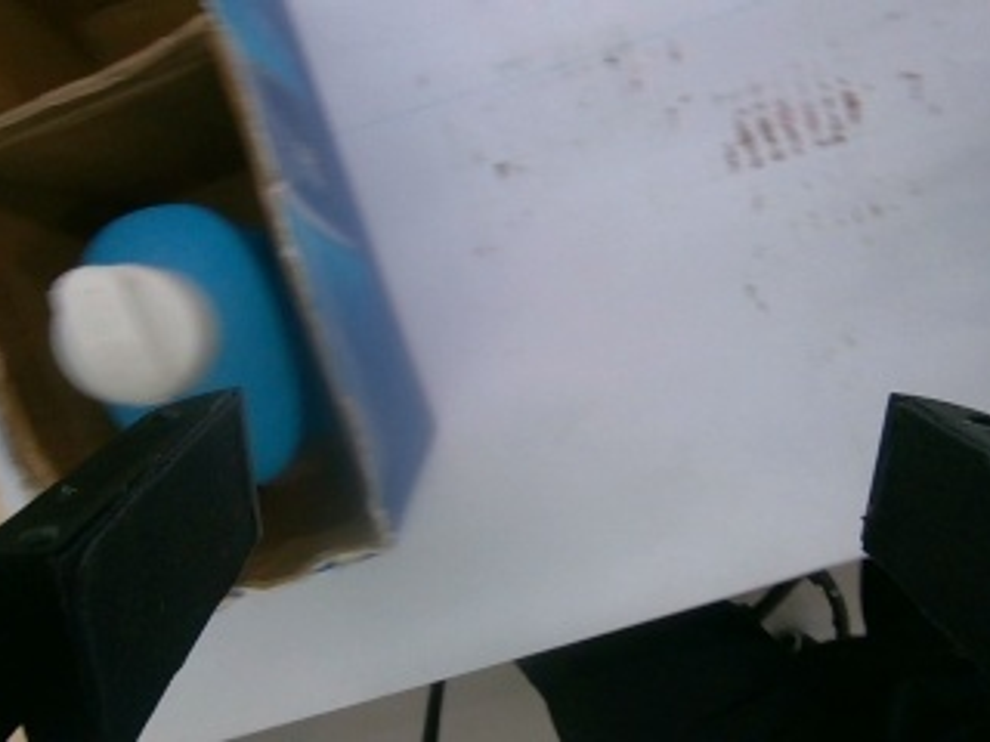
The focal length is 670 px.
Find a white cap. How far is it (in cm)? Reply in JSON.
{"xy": [134, 329], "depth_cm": 15.3}
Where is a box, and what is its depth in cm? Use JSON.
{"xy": [57, 115], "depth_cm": 18.6}
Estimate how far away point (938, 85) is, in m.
0.34
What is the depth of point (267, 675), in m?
0.37
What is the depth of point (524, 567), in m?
0.36
